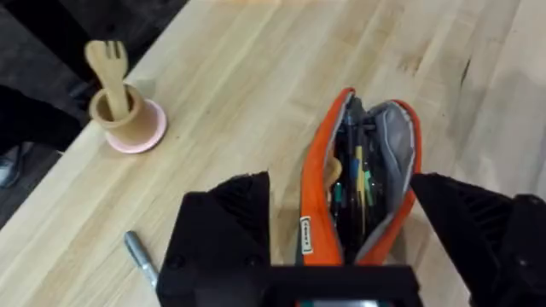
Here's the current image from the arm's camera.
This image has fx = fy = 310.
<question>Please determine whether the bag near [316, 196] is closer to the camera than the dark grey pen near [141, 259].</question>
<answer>Yes</answer>
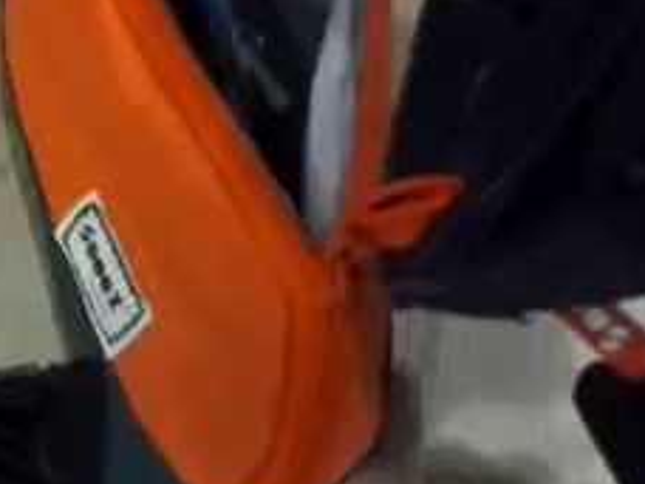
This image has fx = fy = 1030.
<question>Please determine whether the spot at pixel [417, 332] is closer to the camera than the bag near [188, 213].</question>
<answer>No</answer>
